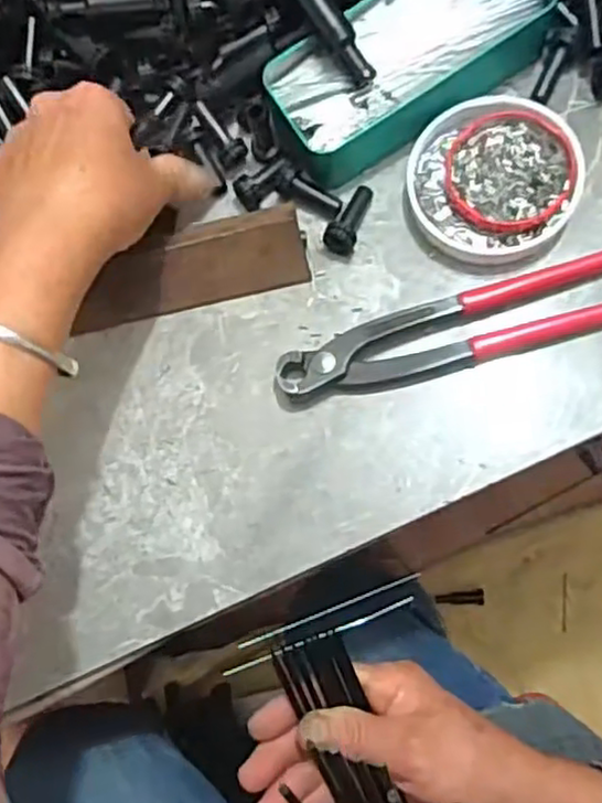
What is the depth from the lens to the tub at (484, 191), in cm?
39.7
